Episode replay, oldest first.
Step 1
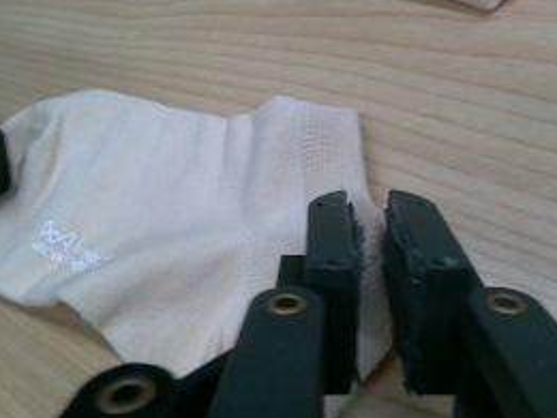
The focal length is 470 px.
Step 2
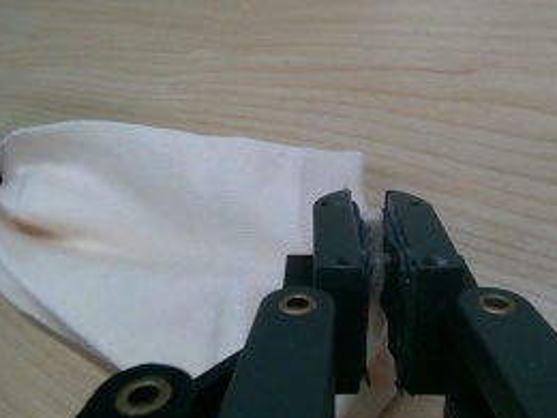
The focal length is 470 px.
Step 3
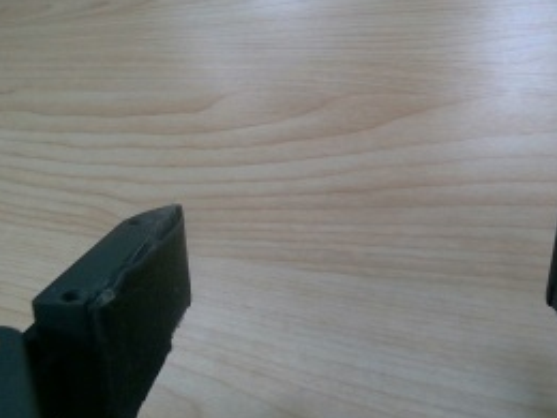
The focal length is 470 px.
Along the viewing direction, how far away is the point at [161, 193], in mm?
184
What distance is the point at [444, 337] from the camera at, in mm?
118
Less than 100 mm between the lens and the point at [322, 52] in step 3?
No
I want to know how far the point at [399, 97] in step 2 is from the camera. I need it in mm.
182
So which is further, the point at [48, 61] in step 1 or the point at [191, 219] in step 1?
point at [48, 61] in step 1
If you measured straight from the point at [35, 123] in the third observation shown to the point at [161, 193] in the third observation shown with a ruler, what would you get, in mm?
102
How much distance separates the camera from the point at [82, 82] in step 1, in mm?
216
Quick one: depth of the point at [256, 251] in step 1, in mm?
111
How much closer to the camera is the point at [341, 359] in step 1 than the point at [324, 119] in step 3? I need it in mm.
114
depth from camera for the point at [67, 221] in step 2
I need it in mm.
187
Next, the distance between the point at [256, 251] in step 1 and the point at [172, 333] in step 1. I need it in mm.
27
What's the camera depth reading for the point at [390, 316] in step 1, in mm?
87
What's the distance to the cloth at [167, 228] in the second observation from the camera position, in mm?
166
